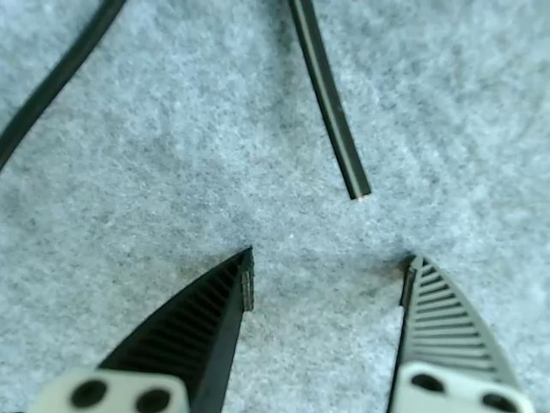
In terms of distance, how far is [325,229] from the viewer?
113 millimetres

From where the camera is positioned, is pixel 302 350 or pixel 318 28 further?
pixel 302 350

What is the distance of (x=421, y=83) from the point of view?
0.293 feet

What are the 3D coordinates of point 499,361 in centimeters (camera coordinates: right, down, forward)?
(4.7, 3.3, 8.2)

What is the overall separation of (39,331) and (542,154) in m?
0.176

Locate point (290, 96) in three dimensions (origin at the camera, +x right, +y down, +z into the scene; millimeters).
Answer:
(4, -27, 94)

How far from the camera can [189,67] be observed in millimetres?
93

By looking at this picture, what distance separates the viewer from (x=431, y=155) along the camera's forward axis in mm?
98

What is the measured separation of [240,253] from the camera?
118mm

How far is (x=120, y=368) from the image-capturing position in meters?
0.079

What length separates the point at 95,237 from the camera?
0.122 m

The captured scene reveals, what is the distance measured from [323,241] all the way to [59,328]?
10.8 cm

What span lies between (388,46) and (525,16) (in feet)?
0.091

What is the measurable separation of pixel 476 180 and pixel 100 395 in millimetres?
98

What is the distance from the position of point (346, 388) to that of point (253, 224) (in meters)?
0.083

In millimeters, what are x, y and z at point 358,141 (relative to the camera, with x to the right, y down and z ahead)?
(21, -16, 98)

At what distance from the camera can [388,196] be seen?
0.105m

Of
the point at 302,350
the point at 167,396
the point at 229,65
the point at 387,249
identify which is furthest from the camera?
the point at 302,350

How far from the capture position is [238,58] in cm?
9.0

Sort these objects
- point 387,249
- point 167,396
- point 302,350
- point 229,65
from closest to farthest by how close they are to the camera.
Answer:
point 167,396
point 229,65
point 387,249
point 302,350

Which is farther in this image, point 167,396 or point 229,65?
point 229,65

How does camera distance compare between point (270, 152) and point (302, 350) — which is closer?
point (270, 152)

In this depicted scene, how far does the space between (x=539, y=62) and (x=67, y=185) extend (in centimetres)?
12.4
